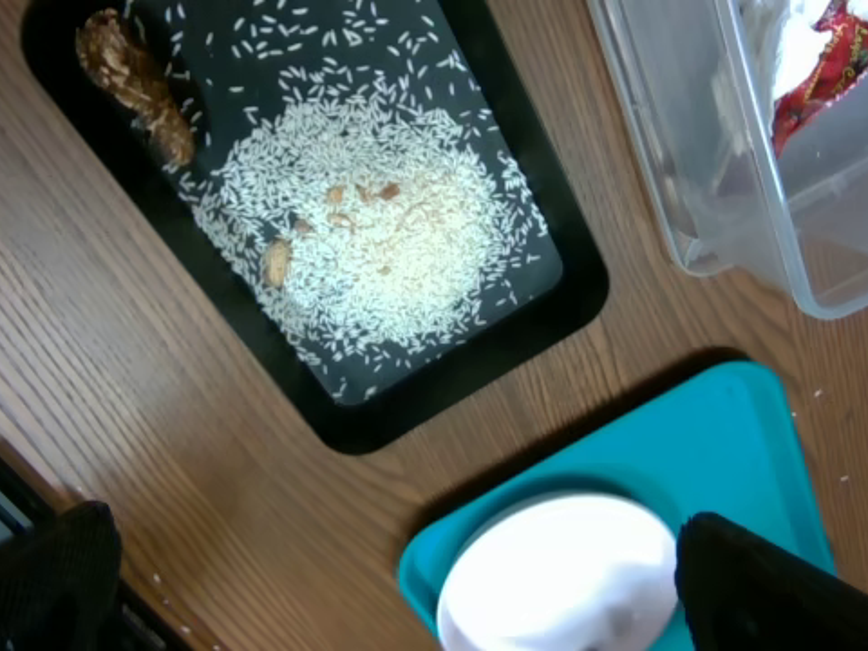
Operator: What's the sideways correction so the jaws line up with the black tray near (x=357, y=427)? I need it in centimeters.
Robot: 2.8 left
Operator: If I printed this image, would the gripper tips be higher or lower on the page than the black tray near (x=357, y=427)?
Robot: Lower
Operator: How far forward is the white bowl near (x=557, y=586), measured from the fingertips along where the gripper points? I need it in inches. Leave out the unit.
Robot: 9.9
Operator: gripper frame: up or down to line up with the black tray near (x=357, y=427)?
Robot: down
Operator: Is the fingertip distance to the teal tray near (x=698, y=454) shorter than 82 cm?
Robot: Yep
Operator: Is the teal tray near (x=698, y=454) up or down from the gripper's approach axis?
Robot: down
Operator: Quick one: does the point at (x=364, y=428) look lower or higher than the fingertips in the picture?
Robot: Higher
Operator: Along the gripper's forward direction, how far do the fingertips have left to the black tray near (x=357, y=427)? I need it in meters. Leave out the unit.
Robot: 0.229
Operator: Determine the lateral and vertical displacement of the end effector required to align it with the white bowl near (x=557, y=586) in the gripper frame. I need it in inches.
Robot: 4.8 right; 12.2 down
